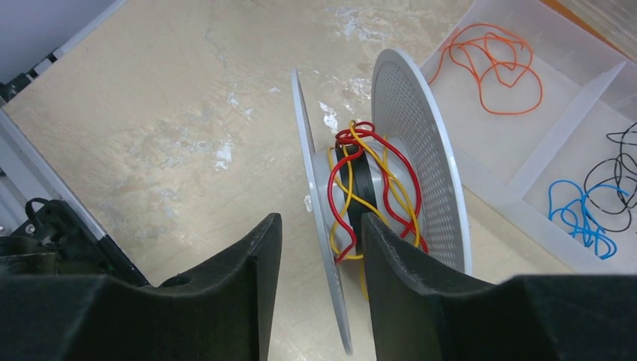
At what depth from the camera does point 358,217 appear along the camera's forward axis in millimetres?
198

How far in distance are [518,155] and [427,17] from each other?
0.186 metres

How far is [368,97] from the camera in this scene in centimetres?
36.1

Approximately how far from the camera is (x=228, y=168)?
35.5cm

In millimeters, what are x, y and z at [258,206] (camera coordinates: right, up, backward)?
(-70, -22, -347)

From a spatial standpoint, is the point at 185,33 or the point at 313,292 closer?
the point at 313,292

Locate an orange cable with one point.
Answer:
[496,68]

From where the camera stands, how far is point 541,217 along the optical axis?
28.0 cm

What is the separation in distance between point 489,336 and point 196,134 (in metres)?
0.368

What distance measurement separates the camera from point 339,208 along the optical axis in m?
0.198

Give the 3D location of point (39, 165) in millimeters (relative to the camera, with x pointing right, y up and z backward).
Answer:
(-321, 23, -363)

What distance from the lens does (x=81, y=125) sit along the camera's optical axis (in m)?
0.371

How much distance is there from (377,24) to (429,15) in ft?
0.199

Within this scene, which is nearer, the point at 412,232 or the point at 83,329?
the point at 83,329

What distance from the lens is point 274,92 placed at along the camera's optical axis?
36.7cm

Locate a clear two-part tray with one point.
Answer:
(572, 128)

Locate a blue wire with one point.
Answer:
[578,218]

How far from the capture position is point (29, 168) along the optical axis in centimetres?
36.2

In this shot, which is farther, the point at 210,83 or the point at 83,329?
the point at 210,83

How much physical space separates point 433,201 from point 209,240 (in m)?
0.250
